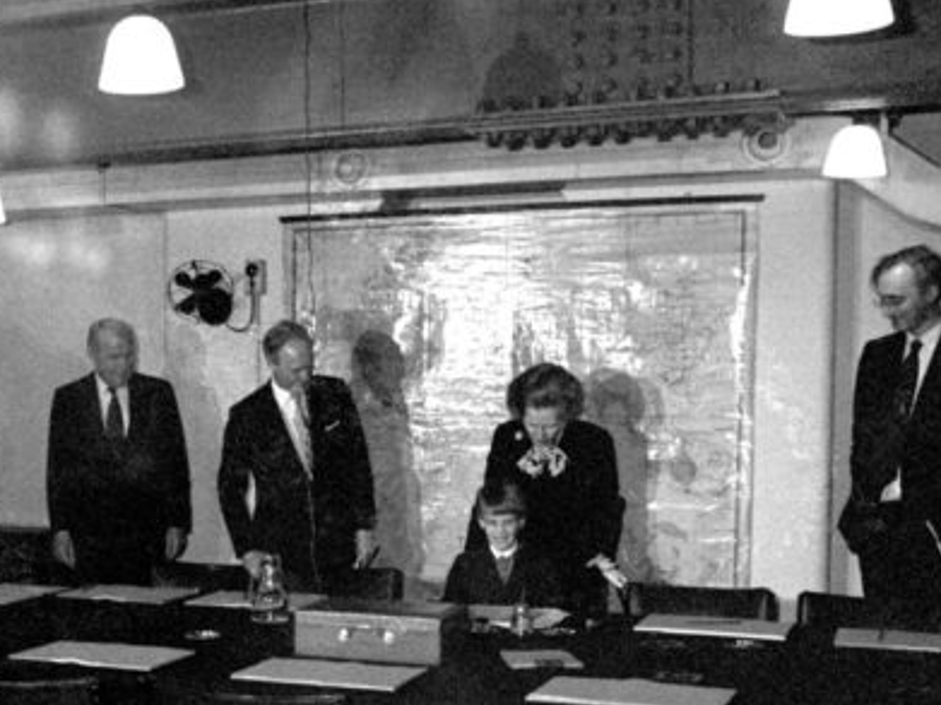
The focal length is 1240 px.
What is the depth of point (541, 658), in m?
2.69
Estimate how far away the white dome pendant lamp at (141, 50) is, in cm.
297.3
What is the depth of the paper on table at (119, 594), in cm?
348.6
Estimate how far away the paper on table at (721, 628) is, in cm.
306.1
